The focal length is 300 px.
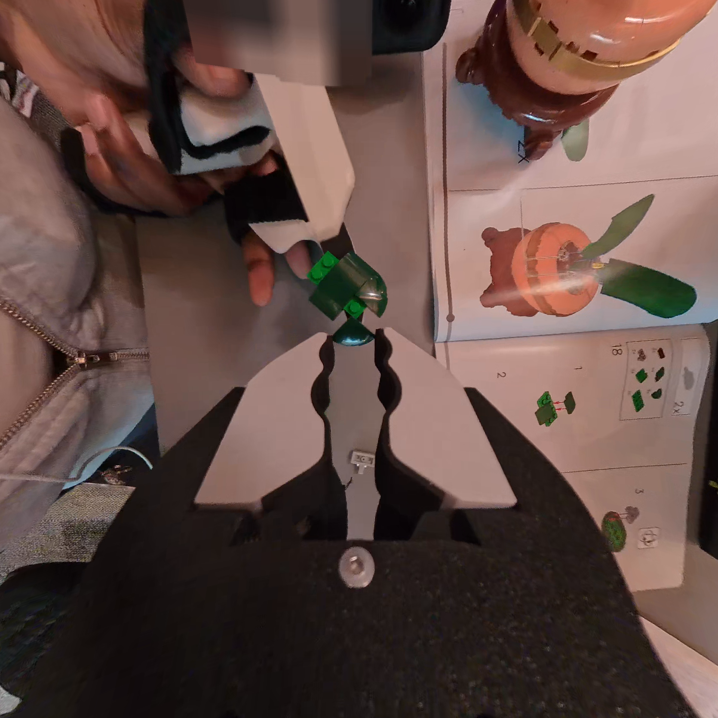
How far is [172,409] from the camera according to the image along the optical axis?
0.666 ft

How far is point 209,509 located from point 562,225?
0.229m

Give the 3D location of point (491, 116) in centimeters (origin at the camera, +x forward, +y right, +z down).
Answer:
(18.2, 8.0, -14.6)

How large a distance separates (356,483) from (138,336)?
0.190 m

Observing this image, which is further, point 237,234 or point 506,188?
point 506,188

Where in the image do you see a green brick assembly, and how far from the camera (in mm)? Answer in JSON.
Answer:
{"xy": [341, 285], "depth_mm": 142}

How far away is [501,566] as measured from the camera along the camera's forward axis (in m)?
0.050

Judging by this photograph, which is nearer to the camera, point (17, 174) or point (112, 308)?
point (17, 174)

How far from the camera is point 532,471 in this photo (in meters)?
0.069

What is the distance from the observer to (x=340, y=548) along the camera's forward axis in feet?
0.170

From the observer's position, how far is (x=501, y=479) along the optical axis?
2.64 inches

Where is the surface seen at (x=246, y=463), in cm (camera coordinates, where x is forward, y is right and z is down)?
(7.0, -2.6, 2.4)

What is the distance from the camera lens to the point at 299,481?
67 millimetres

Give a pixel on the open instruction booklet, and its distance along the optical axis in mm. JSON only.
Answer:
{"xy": [582, 427], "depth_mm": 207}

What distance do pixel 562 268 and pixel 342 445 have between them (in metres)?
0.179

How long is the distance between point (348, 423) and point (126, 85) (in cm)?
19.2

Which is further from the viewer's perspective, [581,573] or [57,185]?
[57,185]

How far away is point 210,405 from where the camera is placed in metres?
0.203

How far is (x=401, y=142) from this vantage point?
0.604 ft
